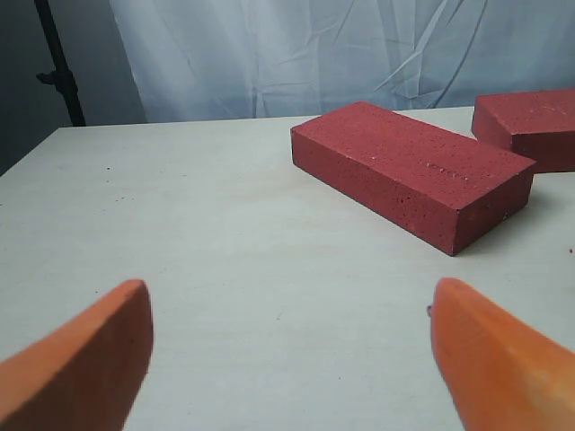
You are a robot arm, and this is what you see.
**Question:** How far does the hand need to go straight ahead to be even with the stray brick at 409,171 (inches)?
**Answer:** 12.1 inches

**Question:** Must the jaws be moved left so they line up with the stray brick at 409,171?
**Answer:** No

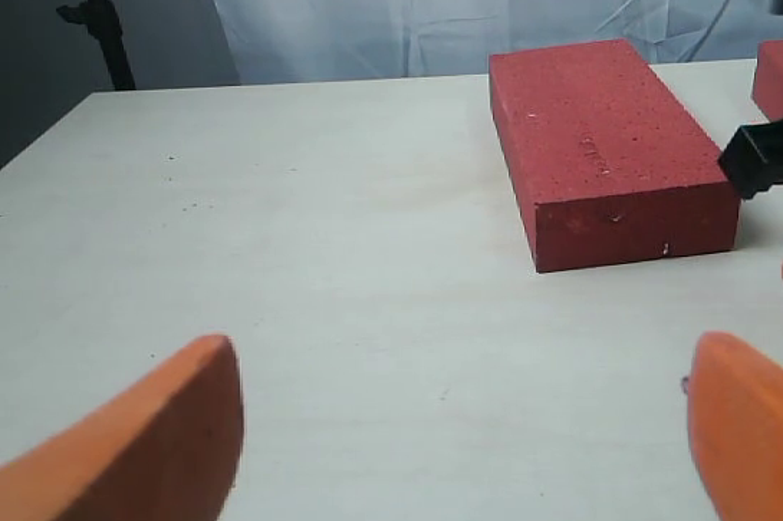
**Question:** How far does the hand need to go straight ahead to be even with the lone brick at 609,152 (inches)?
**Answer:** 12.6 inches

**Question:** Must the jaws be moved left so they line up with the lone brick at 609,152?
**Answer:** No

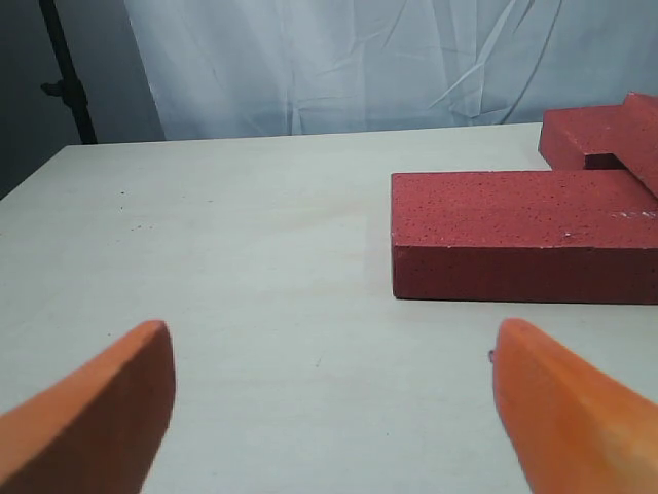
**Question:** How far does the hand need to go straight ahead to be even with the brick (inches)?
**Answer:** 9.8 inches

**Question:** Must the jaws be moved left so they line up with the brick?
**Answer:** No

